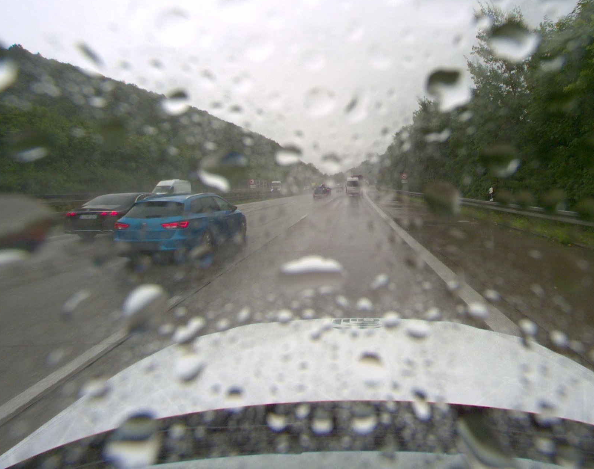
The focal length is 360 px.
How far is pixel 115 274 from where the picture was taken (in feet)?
20.9

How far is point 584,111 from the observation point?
13068 mm

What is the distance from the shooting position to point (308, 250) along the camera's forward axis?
27.8 ft

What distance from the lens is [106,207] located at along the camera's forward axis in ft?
21.0

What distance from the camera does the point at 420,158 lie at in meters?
44.2

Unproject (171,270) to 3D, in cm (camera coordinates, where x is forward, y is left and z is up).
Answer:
(675, 211, -58)

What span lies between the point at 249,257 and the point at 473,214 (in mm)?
10810

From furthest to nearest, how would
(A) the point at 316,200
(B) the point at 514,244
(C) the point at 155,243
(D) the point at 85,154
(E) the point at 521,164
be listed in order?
1. (D) the point at 85,154
2. (A) the point at 316,200
3. (E) the point at 521,164
4. (B) the point at 514,244
5. (C) the point at 155,243

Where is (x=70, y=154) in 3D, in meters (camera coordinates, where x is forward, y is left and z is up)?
(53.07, 30.63, 11.30)

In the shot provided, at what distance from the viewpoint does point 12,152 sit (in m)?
44.7

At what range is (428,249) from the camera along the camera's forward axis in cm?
800

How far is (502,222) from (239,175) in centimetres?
3699

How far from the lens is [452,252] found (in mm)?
7363

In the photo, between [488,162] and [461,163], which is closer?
[488,162]

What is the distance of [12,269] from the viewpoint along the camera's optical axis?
26.7ft

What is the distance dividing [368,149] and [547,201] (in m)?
27.9

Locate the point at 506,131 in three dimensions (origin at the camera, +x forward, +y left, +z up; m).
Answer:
(19.17, -12.41, 5.93)

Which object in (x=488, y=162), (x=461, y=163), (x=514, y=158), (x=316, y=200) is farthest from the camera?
(x=316, y=200)

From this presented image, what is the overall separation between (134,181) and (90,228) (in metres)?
59.4

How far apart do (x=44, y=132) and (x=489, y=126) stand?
164 ft

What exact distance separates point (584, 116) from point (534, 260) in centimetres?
1326

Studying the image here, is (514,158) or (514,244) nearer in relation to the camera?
(514,244)

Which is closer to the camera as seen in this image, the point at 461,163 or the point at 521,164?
the point at 521,164
